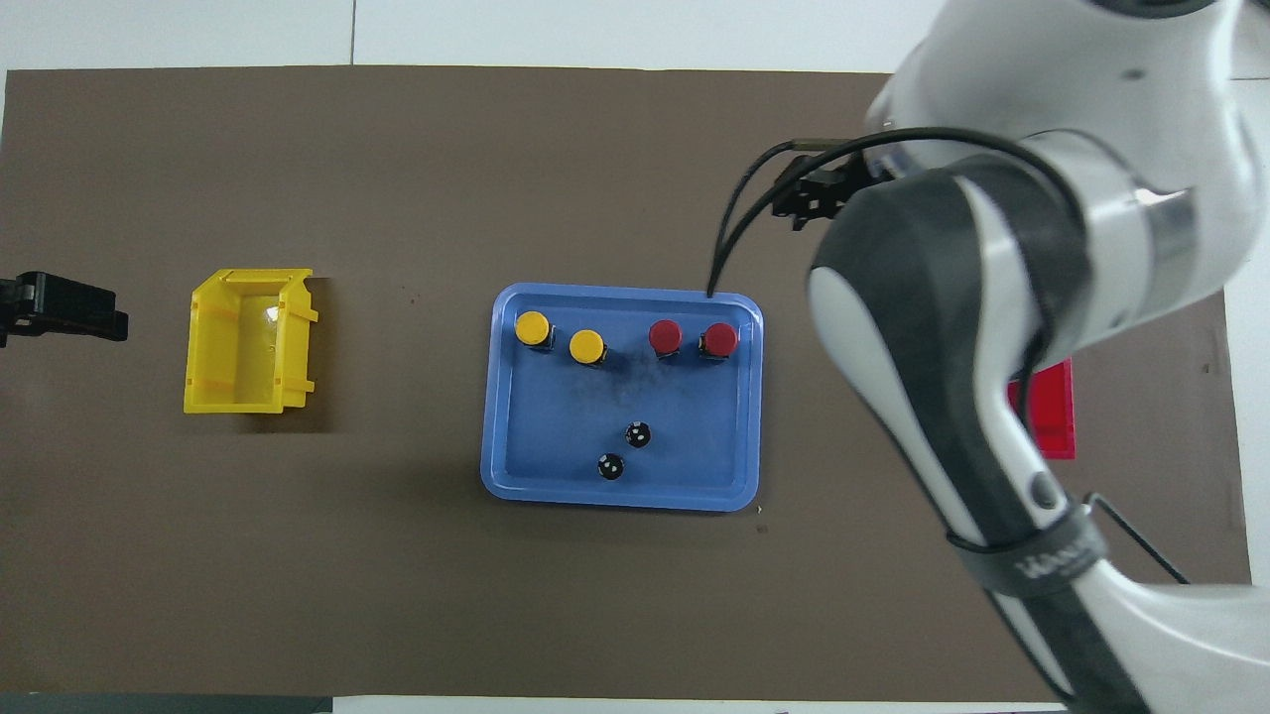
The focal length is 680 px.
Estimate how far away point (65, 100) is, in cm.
90.8
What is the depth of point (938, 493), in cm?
27.9
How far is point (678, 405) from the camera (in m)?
0.847
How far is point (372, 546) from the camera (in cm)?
82.9
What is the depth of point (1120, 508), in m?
0.838
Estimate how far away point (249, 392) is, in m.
0.848
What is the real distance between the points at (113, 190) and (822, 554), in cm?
102.0
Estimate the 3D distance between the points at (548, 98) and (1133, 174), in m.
0.746
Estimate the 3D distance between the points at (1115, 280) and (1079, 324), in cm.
2.3
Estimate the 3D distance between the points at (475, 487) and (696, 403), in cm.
29.2
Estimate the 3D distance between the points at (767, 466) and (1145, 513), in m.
0.471
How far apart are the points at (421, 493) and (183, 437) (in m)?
0.305
